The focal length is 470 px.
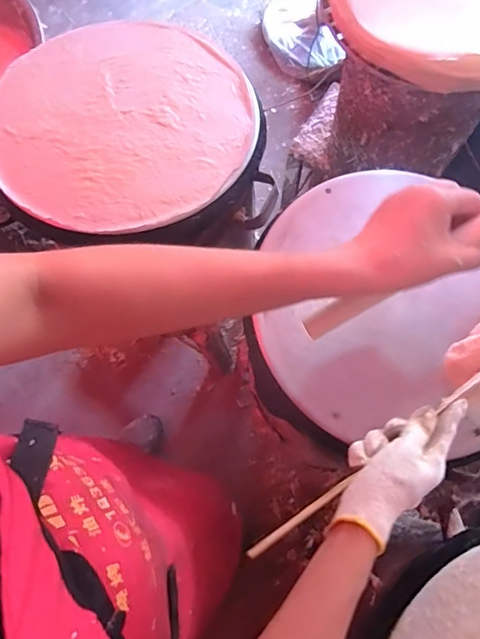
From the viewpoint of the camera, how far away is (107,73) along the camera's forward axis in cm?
68.4

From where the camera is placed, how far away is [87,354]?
1.418m

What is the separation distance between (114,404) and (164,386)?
0.140 meters

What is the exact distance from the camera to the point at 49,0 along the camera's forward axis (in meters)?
1.781

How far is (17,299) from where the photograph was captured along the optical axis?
0.966ft

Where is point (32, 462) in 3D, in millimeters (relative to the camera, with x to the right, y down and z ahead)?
(-168, 115, 423)

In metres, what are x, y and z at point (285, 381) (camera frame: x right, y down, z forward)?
(0.054, 0.070, 0.557)

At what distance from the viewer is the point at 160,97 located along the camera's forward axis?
66.8 cm

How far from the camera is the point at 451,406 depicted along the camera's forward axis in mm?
488

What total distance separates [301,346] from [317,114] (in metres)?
0.788

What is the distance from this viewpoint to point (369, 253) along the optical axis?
0.324 metres

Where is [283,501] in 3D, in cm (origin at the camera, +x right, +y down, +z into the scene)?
(11.6, 46.3, 127.2)

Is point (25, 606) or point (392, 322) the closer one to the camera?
point (25, 606)

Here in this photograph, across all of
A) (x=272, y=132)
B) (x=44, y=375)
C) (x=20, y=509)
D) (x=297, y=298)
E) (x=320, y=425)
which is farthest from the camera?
(x=272, y=132)

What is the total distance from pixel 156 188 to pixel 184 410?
869mm

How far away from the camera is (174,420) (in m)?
1.391

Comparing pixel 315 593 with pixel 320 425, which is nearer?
pixel 315 593

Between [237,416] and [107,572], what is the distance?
98.8 cm

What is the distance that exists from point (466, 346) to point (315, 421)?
0.199 metres

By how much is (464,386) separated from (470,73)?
1.519ft

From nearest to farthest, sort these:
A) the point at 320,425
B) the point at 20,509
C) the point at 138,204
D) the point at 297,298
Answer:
1. the point at 20,509
2. the point at 297,298
3. the point at 320,425
4. the point at 138,204

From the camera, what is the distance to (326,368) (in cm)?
55.9

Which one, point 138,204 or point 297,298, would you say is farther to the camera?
point 138,204
